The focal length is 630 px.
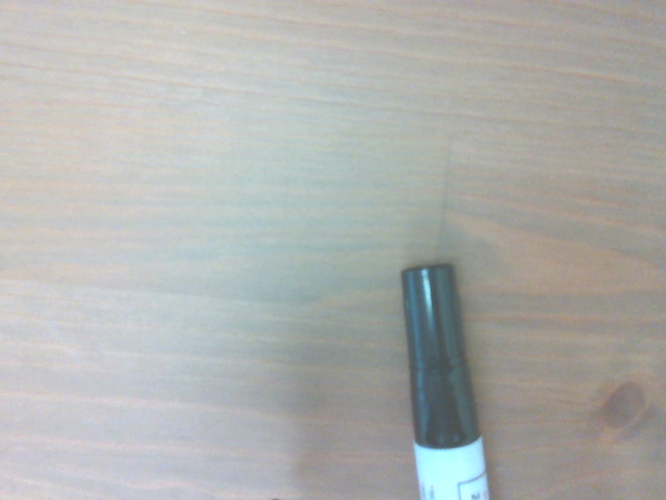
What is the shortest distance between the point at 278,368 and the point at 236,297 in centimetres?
2.1

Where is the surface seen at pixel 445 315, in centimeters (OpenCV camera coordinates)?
(2.6, 1.7, 14.9)

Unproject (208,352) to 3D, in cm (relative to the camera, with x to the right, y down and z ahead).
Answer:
(-3.2, 2.8, 16.3)

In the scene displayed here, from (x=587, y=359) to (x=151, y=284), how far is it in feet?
0.368

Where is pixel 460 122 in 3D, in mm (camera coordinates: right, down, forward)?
(32, -31, 159)

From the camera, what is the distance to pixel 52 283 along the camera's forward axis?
164mm

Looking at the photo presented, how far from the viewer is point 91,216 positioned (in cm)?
16.3

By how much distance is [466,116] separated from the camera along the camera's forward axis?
0.521ft

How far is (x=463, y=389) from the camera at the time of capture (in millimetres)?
148

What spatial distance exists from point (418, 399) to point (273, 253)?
0.167 feet

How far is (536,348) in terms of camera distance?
16.0cm

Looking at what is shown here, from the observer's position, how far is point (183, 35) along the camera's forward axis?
16.1 cm

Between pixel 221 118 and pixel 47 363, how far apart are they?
7.7 centimetres

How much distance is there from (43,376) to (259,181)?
0.075 metres

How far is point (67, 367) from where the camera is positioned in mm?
164

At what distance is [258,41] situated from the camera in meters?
0.160

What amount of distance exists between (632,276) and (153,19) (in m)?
0.136

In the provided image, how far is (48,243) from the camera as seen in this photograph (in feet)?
0.536
